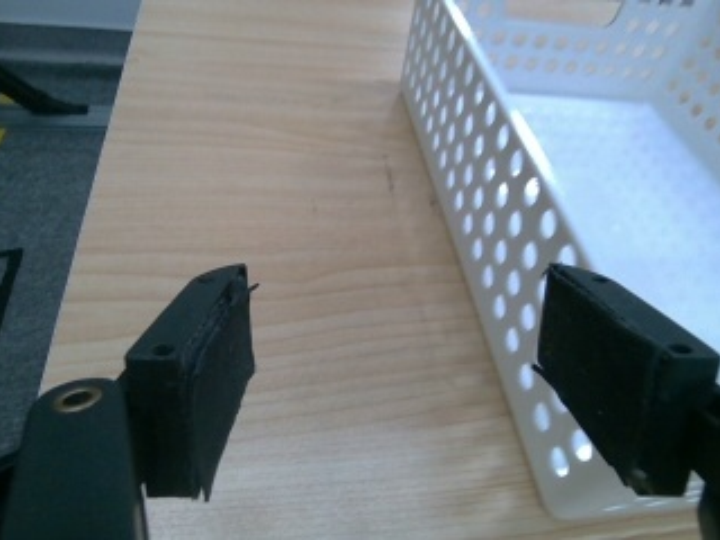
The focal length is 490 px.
[request] What distance is there between the point at (x=280, y=343) and the point at (x=660, y=176) (inches)? Reply in plain English.
[reply] Straight line: 10.6 inches.
[request] Measure the straight-line distance from the point at (x=311, y=316) to the point at (x=349, y=325). Give it in inches. Reply in plain English.
[reply] Close to 0.6 inches.
[request] Length of the straight line joining the point at (x=291, y=349) and the point at (x=145, y=230) (inches)? Reply in plain English.
[reply] About 3.5 inches.
[request] i need the depth for the point at (x=660, y=176)
Give it in inches. Reply in plain English.
[reply] Roughly 12.4 inches.
[request] What's the distance to the point at (x=525, y=307) from the camera position (inches)? Reply in plain English.
[reply] Its depth is about 7.0 inches.
[request] What depth would a depth sensor at the camera report for the point at (x=311, y=316) (inches)? Reply in plain English.
[reply] That's 8.0 inches.
[request] How far away does the point at (x=291, y=349) sit from the point where this was shot (inches)? Reply in plain English.
[reply] 7.6 inches, roughly.
